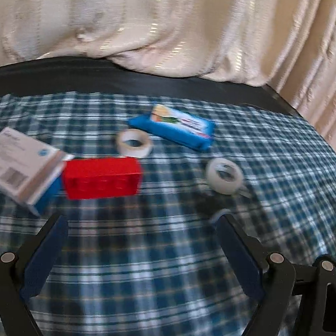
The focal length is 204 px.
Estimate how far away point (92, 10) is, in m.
0.302
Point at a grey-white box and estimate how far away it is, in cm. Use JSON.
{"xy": [18, 163], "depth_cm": 16.6}
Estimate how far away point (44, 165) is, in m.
0.170
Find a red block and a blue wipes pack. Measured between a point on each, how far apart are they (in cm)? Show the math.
Red block: pixel (102, 178), depth: about 16.3 cm
Blue wipes pack: pixel (174, 126), depth: about 24.0 cm
Gap in the image plane: about 9.0 cm
Depth gap = 24.0 - 16.3 = 7.7 cm
Distance = sqrt(gap in the image plane^2 + depth gap^2) = sqrt(9.0^2 + 7.7^2) = 11.8 cm
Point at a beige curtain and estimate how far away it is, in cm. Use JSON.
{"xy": [141, 7], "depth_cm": 32.3}
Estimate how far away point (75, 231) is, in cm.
15.4
